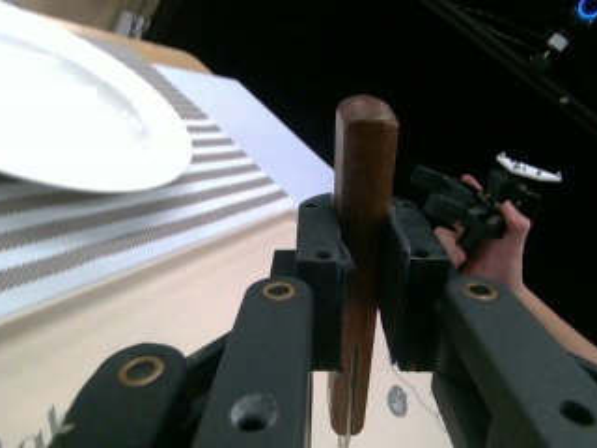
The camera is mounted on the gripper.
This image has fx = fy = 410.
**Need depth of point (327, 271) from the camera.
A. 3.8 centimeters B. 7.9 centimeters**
B. 7.9 centimeters

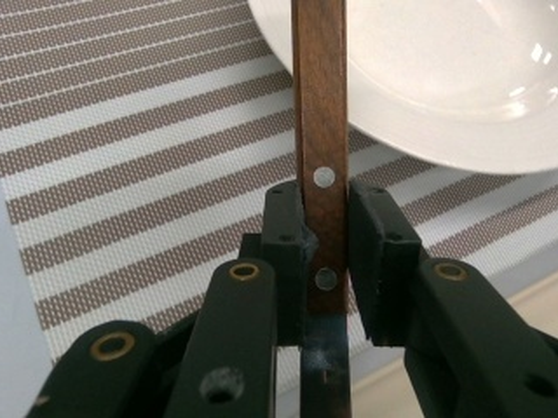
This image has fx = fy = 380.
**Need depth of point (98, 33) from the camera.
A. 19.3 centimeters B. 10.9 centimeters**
A. 19.3 centimeters

